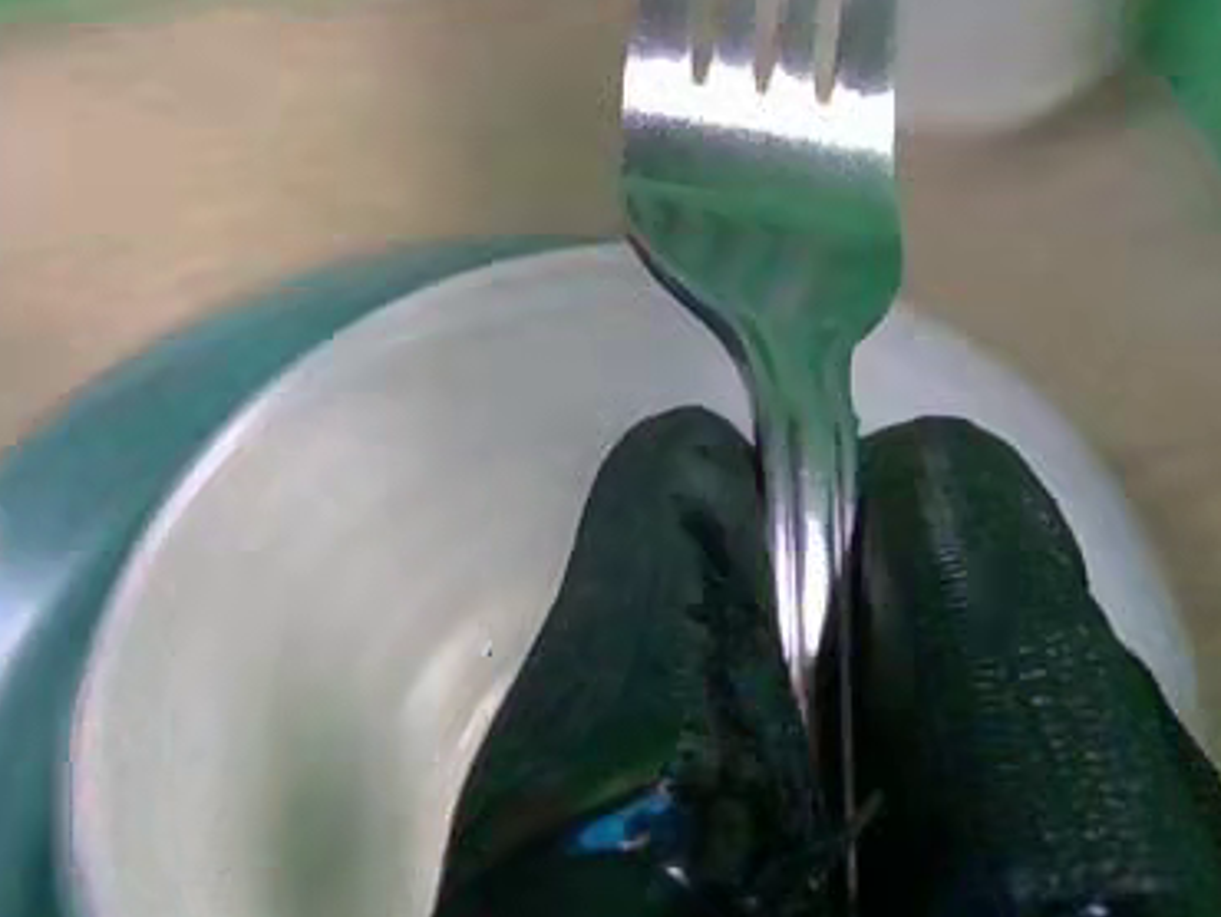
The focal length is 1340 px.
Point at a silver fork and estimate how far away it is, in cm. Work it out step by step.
Location: (757, 136)
Endpoints: (633, 233), (900, 237)
Span in the image = √((900 − 633)² + (237 − 233)²) = 267 px
True span ≈ 2.3 cm
Depth = focal length × true span ÷ span in the image = 1340 × 2.3 ÷ 267 = 11.5 cm
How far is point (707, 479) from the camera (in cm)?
8.1
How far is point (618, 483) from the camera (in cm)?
8.4
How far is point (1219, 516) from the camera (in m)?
0.289
